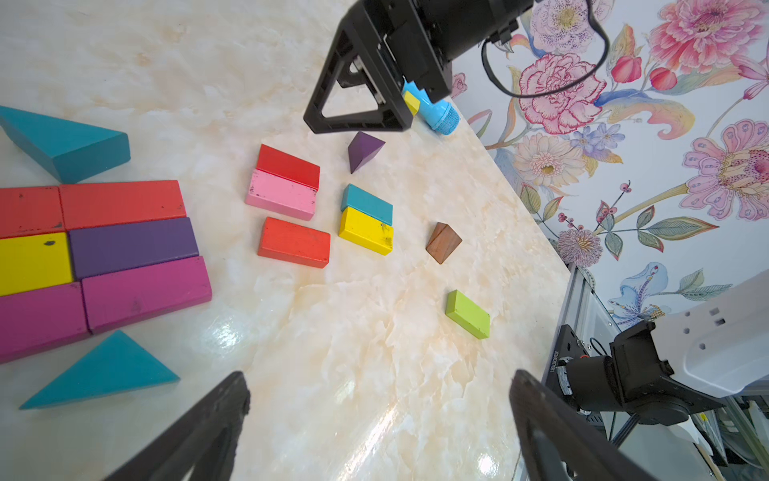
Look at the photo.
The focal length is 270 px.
the teal wedge at (63, 143) side relative to gripper (left/right):
left
